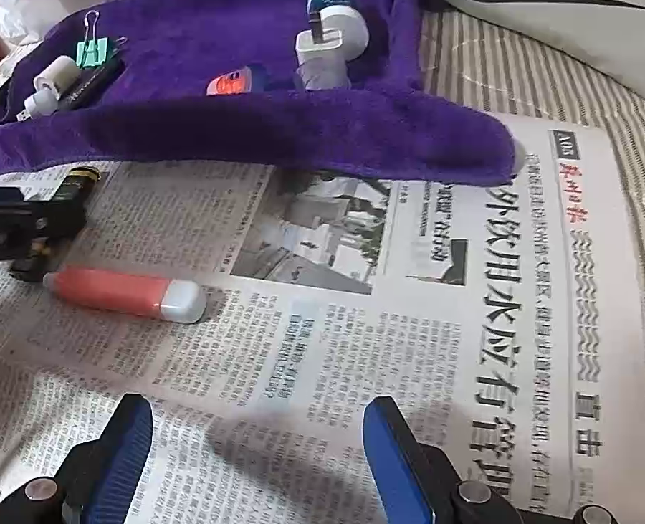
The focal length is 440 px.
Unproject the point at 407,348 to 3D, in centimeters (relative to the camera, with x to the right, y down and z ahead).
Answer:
(3.1, 3.1, 15.5)

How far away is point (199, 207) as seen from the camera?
21.0 cm

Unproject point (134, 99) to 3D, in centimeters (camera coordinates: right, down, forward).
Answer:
(-12.8, -11.7, 27.6)

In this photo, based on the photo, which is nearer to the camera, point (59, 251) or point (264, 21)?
point (59, 251)

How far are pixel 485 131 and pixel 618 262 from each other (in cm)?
8.2

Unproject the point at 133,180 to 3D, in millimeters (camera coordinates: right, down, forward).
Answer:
(-105, -48, 230)

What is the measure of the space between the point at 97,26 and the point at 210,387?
39.1 cm

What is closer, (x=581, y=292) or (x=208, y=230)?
(x=581, y=292)

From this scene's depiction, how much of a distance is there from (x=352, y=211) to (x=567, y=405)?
0.120 meters

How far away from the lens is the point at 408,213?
191 mm

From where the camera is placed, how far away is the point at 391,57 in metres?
0.214

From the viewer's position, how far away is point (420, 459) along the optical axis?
87 mm

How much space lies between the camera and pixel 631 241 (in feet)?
0.548

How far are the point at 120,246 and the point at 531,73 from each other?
274 millimetres

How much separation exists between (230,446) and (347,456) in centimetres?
4.0

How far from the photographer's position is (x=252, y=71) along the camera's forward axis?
9.12 inches

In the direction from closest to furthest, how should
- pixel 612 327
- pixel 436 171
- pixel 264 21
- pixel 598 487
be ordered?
1. pixel 598 487
2. pixel 612 327
3. pixel 436 171
4. pixel 264 21

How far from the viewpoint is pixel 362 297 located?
170 mm

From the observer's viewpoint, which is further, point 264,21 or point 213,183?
point 264,21

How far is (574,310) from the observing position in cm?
15.4

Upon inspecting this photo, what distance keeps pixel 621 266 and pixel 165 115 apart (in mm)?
228

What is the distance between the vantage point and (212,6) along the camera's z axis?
0.338 m

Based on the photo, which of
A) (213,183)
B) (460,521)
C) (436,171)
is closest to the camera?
(460,521)
